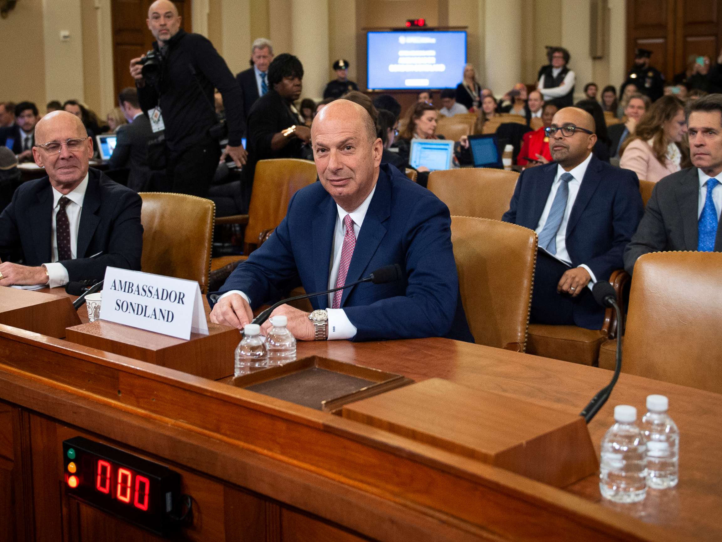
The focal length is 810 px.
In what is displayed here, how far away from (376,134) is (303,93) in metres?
10.0

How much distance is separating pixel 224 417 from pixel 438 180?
2.68 m

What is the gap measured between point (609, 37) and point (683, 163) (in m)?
9.27

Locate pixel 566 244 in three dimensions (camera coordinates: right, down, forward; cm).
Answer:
(84, -11, 331)

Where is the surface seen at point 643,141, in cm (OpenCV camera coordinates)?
(146, -67, 423)

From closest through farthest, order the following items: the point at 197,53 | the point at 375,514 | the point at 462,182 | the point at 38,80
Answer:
the point at 375,514, the point at 462,182, the point at 197,53, the point at 38,80

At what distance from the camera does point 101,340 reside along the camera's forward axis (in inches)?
58.0

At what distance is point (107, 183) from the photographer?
275cm

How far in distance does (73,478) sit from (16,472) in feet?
0.77

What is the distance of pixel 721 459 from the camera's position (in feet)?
3.73

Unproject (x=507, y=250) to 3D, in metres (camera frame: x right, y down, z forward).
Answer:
(0.41, -0.06, 2.26)

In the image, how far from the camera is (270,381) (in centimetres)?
135

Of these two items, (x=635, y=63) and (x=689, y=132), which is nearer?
(x=689, y=132)

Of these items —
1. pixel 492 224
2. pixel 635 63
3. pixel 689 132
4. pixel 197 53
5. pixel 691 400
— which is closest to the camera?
pixel 691 400

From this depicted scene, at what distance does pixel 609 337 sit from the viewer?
9.64 feet

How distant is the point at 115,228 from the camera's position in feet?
8.68

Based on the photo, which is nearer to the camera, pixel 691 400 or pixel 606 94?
pixel 691 400

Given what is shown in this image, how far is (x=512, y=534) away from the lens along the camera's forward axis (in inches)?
34.3

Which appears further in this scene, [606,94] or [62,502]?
[606,94]

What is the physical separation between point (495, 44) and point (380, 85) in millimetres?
2076

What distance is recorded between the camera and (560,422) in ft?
3.38

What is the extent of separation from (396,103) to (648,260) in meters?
3.74

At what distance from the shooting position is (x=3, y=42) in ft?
30.2
